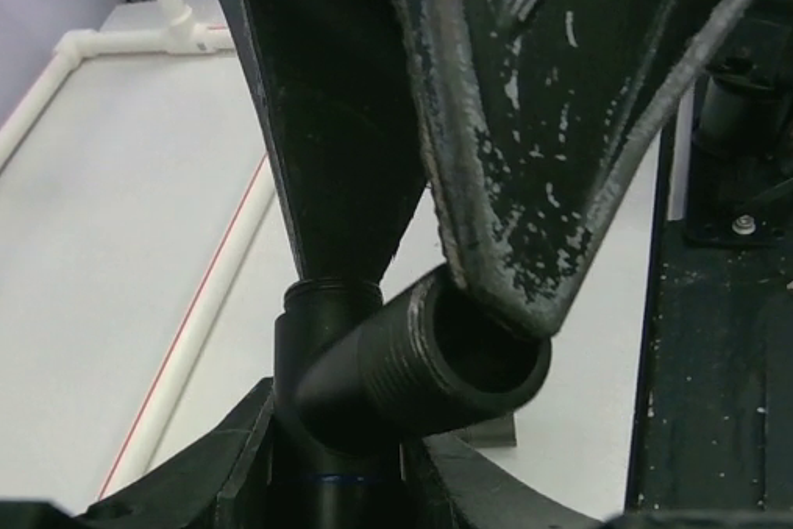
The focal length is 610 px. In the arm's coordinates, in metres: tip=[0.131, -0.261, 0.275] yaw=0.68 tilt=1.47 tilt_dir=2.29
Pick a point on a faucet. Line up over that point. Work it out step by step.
Faucet: pixel (356, 415)
Where the gripper would land: (336, 399)
Gap right in the image ≈ 0.017 m
Gap up in the image ≈ -0.027 m
Image right, in the arm's axes = (cos(yaw), sin(yaw)) = (cos(0.68), sin(0.68)) = (0.778, 0.629)
Image up, in the arm's axes = (-sin(yaw), cos(yaw)) = (-0.629, 0.778)
Move = gap right × image right + gap up × image up = 0.017 × (0.778, 0.629) + (-0.027) × (-0.629, 0.778) = (0.030, -0.010) m
Goal = tip + move = (0.131, -0.261) + (0.030, -0.010) = (0.161, -0.271) m
Distance to move = √(0.030² + (-0.010)²) = 0.032 m
Lined up already (within 0.02 m)? 0.032 ≥ 0.02, so no
